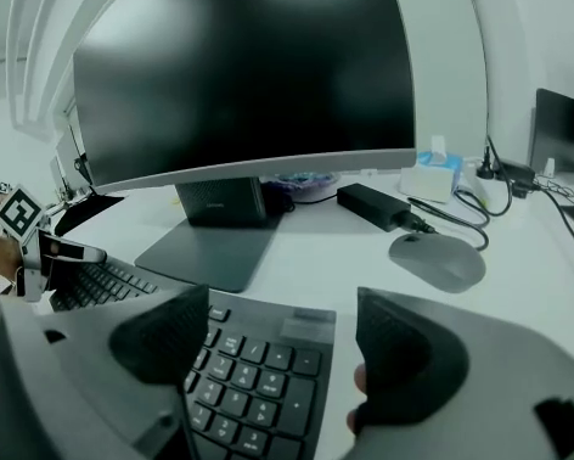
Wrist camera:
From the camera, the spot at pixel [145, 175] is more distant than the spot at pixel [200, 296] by 134 millimeters.
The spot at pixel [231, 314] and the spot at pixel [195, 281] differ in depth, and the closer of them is the spot at pixel [231, 314].
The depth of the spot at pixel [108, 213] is 540 millimeters.
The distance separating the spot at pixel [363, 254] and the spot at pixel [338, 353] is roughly 125 millimeters.
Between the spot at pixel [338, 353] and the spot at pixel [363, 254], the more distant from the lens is the spot at pixel [363, 254].
